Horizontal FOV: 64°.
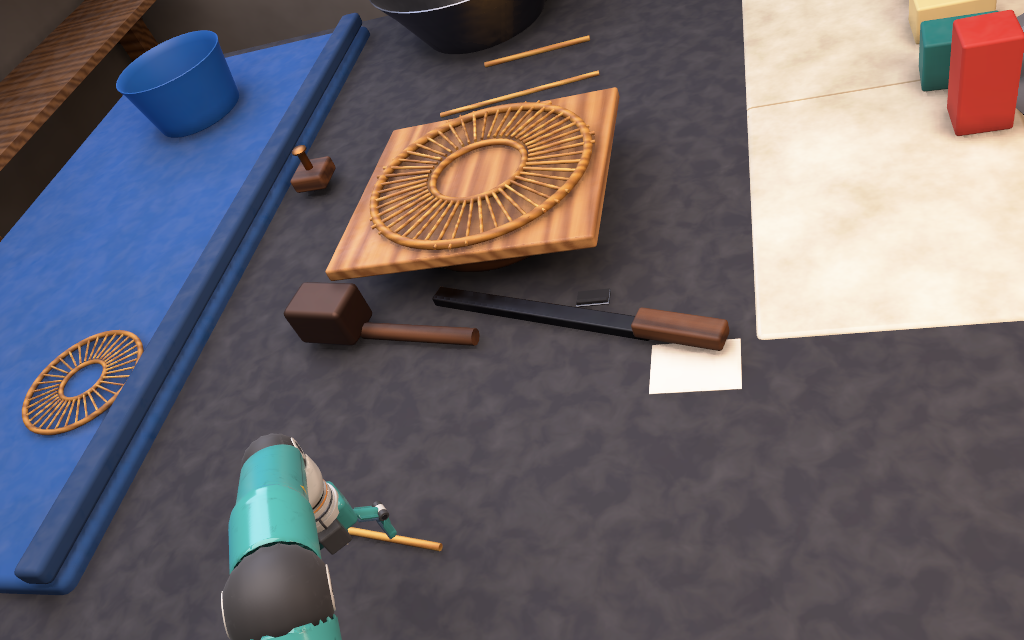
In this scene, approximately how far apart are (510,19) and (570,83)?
31.3 centimetres

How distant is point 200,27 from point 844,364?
3.60 meters

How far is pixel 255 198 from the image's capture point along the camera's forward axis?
1.94m

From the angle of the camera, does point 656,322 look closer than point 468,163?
Yes

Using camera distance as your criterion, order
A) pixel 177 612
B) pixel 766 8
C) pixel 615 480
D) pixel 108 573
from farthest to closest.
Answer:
pixel 766 8, pixel 108 573, pixel 177 612, pixel 615 480

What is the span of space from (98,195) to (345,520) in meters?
1.66

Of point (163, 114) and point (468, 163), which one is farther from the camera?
point (163, 114)

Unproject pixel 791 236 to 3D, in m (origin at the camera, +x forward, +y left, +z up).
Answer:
(1.407, -0.478, 0.143)

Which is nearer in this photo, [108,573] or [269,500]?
[269,500]

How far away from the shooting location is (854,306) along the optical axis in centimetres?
126.6

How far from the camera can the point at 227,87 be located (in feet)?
7.73

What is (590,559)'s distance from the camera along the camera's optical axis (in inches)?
44.05

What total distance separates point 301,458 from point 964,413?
859 mm

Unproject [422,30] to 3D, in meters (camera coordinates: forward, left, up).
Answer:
(2.171, 0.236, 0.764)

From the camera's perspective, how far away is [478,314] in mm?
1522

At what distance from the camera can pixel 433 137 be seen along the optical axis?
5.783ft

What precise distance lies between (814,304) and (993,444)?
1.088 ft

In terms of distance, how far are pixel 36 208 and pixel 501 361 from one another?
166.9 cm

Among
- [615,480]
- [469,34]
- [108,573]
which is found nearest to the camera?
[615,480]

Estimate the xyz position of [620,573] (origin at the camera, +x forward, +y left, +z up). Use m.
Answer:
(1.092, -0.144, -0.337)

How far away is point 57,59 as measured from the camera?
308.7 centimetres

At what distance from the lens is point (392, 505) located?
1283 mm

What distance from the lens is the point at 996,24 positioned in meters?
1.34
